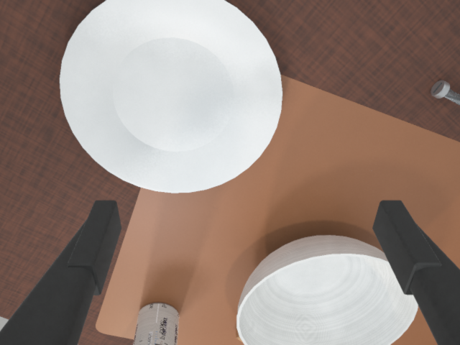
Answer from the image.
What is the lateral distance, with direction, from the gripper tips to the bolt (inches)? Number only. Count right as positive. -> 7.5
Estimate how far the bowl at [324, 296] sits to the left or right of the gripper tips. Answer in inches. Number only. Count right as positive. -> 4.8
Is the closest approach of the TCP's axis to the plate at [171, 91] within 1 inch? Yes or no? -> No
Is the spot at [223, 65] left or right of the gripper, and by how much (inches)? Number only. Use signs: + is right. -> -0.3
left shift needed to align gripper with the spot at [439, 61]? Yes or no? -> No
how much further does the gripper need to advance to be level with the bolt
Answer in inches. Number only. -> 8.3
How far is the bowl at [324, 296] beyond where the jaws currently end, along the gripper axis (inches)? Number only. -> 8.3
